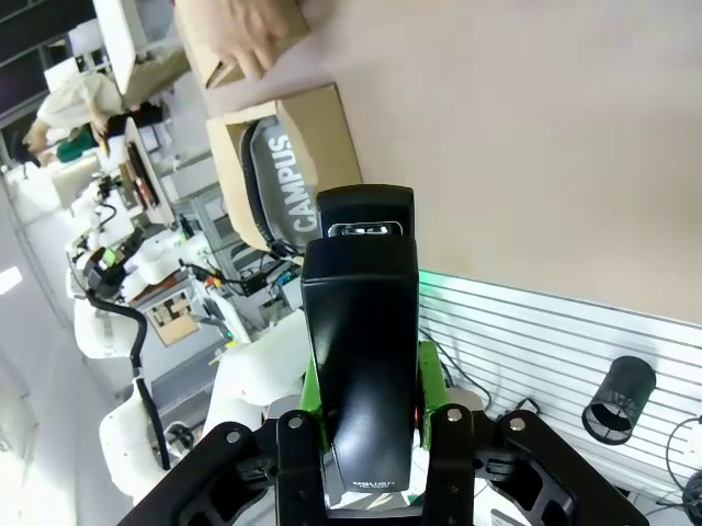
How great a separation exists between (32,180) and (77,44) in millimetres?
2255

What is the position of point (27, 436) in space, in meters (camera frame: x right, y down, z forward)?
(-2.448, 1.259, 2.113)

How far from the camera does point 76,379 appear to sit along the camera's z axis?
398.2cm

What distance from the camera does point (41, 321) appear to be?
12.366 feet

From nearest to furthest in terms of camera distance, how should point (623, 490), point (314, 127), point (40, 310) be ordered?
point (314, 127)
point (623, 490)
point (40, 310)

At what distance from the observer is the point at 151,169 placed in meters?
1.87

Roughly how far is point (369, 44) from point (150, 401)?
0.82 metres

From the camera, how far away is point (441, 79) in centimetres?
34.0

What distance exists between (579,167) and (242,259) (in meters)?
2.66

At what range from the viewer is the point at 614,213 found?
0.883ft

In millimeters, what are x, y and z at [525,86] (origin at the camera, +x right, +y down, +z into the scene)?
(142, -150, 278)

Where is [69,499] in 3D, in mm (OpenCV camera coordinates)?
(-2166, 1762, 2152)

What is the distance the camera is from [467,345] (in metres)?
0.76

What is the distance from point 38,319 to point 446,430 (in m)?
5.25

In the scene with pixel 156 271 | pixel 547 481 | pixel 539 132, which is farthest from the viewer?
pixel 156 271

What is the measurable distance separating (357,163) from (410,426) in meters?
0.43

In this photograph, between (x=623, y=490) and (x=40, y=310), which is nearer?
(x=623, y=490)

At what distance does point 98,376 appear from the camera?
4.74m

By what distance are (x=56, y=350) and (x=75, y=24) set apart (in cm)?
481.3

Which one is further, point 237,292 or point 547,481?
point 237,292

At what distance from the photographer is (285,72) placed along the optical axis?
20.70 inches

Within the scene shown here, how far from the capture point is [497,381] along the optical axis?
28.82 inches

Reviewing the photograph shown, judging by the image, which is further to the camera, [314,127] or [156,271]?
[156,271]
